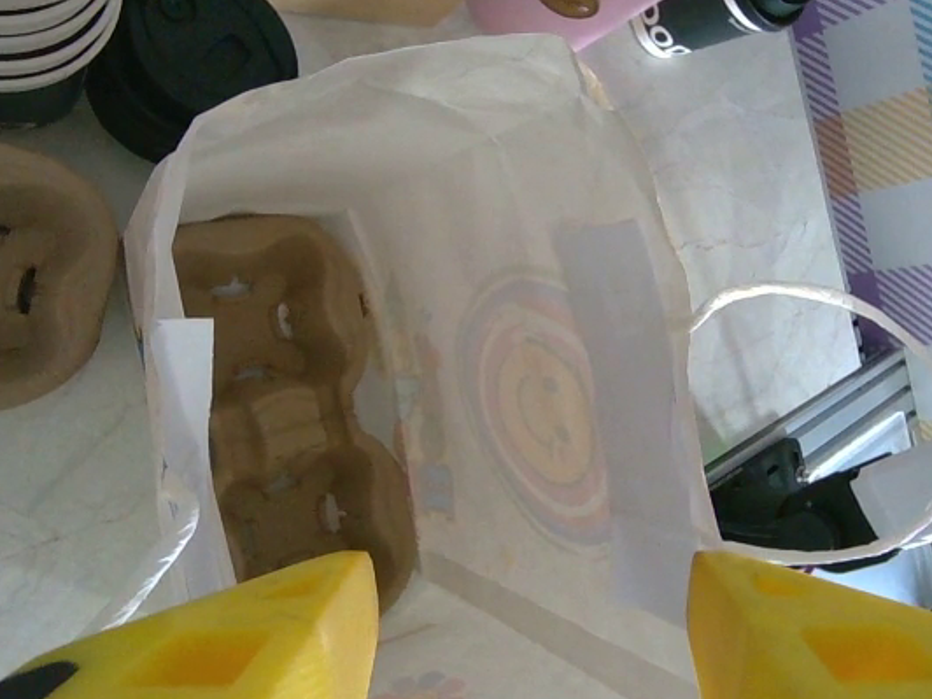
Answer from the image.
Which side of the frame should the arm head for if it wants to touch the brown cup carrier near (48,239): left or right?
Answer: left
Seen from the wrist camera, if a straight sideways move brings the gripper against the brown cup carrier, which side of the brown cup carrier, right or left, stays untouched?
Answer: left
